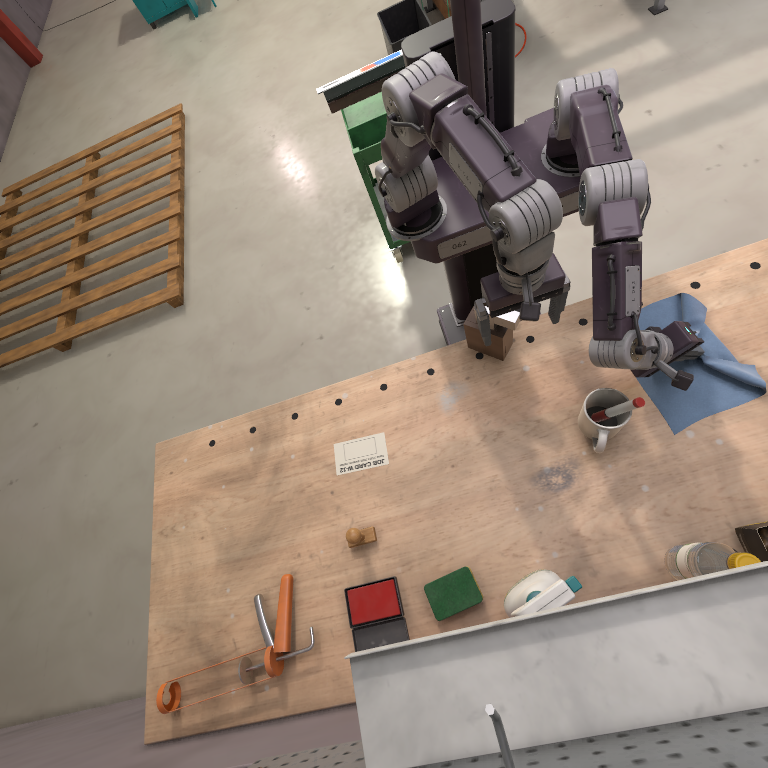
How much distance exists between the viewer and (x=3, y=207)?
11.860 feet

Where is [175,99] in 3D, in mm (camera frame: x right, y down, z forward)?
(-1888, -2576, 3700)

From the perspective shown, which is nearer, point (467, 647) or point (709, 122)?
point (467, 647)

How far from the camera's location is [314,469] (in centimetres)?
96.5

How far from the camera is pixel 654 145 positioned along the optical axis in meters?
2.10

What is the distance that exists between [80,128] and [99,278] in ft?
7.27

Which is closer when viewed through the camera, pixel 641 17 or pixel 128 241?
pixel 641 17

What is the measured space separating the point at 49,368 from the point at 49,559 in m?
1.28

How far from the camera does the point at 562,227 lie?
2063mm

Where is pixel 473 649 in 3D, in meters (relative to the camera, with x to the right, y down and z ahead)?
(0.088, 0.260, 0.400)

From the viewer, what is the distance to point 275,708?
2.604 ft

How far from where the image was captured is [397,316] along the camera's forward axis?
2.13 meters

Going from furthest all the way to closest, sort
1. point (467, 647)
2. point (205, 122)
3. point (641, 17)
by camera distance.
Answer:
point (205, 122) > point (641, 17) > point (467, 647)

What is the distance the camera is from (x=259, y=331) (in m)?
2.35

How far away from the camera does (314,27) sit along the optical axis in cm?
351.4

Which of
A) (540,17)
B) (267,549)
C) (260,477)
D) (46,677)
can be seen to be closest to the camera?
(267,549)

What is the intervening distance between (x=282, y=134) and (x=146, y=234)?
1251 mm

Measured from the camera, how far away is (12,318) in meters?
3.08

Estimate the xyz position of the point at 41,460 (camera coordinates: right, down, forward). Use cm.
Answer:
(-203.8, 45.5, 243.1)

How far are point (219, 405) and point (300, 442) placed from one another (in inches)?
55.28

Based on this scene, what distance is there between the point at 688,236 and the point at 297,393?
6.522 ft

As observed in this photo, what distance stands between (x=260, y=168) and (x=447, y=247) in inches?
101.27

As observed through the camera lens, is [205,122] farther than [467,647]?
Yes
